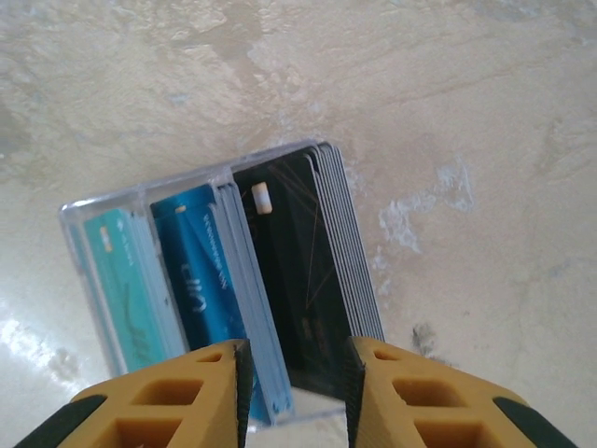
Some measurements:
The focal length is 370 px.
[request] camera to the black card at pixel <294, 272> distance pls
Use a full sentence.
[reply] Along the camera's viewing axis, the black card at pixel <294, 272> is 135mm out.
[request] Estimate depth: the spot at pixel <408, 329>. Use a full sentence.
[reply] The picture puts the spot at pixel <408, 329> at a depth of 205mm.
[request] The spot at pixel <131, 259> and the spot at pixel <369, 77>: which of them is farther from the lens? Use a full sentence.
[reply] Of the spot at pixel <131, 259> and the spot at pixel <369, 77>, the one sitting further away is the spot at pixel <369, 77>.
